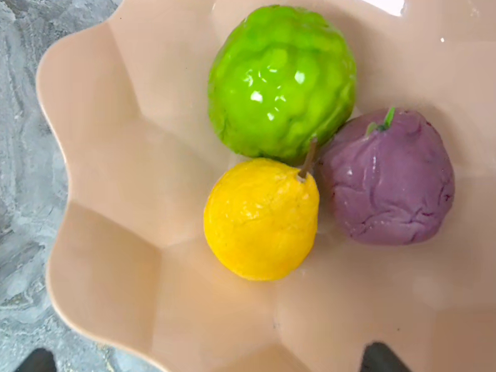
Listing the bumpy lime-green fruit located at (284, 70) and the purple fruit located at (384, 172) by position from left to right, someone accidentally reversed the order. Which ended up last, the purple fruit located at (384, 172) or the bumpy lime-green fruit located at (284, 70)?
The bumpy lime-green fruit.

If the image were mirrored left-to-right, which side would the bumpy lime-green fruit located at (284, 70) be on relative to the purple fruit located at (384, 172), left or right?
Right.

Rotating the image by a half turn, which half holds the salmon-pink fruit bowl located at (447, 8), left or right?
Left.

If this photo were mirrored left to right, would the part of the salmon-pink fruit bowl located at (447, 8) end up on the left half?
Yes.

